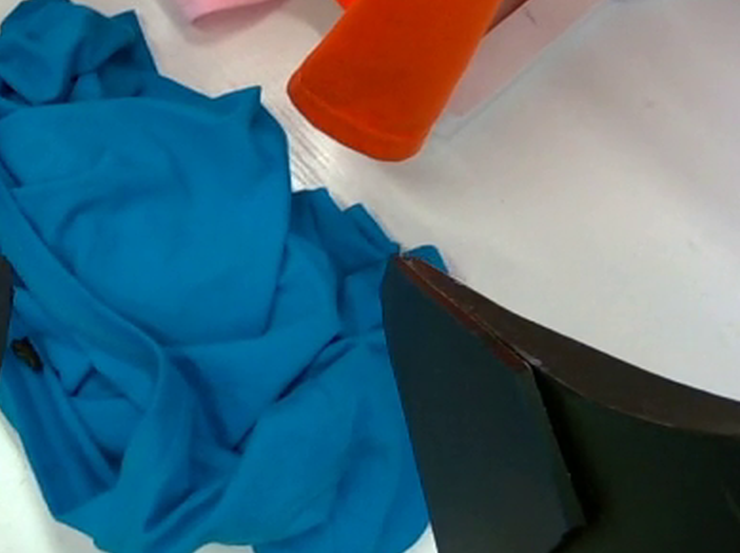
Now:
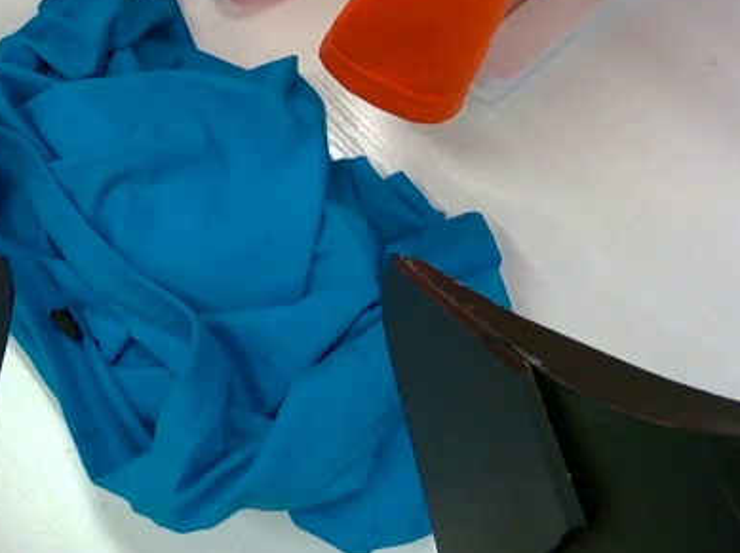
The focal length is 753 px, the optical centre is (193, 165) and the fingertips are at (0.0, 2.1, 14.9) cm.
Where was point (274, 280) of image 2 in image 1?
[238, 312]
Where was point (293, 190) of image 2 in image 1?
[257, 222]
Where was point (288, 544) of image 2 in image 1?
out of view
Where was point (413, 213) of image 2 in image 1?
[371, 246]
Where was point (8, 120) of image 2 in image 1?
out of view
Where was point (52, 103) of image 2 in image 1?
[15, 128]
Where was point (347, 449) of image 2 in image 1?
[311, 484]
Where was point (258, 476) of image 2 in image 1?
[225, 512]
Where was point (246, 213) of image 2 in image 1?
[210, 244]
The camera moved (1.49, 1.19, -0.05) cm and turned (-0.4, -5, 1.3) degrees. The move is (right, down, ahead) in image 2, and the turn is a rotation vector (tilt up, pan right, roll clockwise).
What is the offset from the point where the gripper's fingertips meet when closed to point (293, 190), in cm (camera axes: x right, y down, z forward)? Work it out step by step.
In image 1: (257, 222)
Lens distortion: small
Corrected for the turn = (257, 222) rotated by (0.4, 5, -1.3) degrees = (325, 215)
Shift in x = 325 - 293 = 32 px
Pixels from centre = 325 - 193 = 132 px
Depth = (focal length * move right - pixels from centre * move ahead) / shift = (753 * 1.49 - 132 * (-0.05)) / 32 = (1121.97 - (-6.6)) / 32 = 1128.57 / 32 = 35.3 cm
Right of the camera = (x - centre x) * depth / focal length = (293 - 193) * 35.3 / 753 = 4.7 cm
Down from the camera = (y - centre y) * depth / focal length = (190 - 165) * 35.3 / 753 = 1.2 cm
Offset = (right, down, depth) - fingertips = (4.7, 1.2, 35.3) - (0.0, 2.1, 14.9) = (4.7, -0.9, 20.4) cm
Would closing now pinch that exact spot? no
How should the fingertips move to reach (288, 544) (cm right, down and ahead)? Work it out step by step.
In image 1: out of view, so can't triangulate
Depth by eye ≈ 35.2 cm
Right of the camera ≈ 4.5 cm
Down from the camera ≈ 17.9 cm
Offset = (right, down, depth) - fingertips = (4.5, 17.9, 35.2) - (0.0, 2.1, 14.9) = (4.5, 15.8, 20.3) cm
Would closing now pinch that exact spot? no
